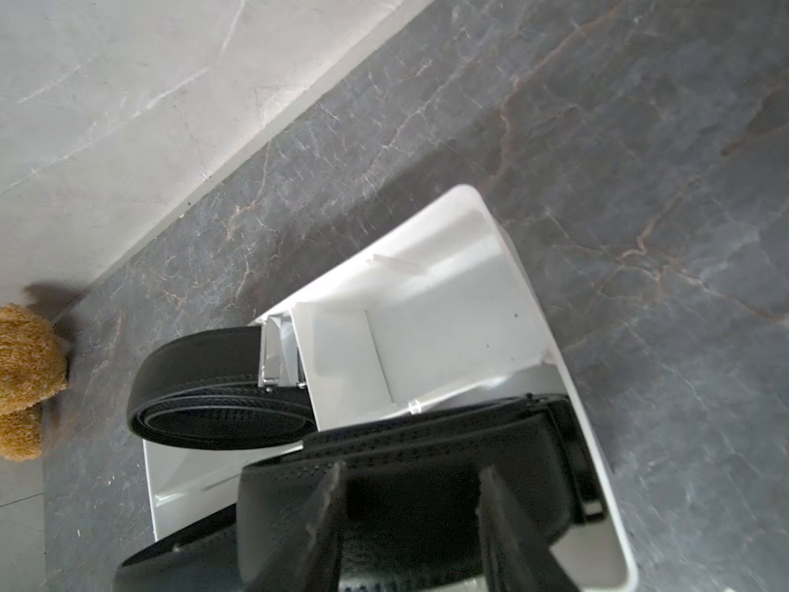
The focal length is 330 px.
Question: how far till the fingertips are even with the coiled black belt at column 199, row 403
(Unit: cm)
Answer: 9 cm

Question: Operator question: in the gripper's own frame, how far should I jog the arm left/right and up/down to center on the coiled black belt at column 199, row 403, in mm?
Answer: left 132 mm, then down 53 mm

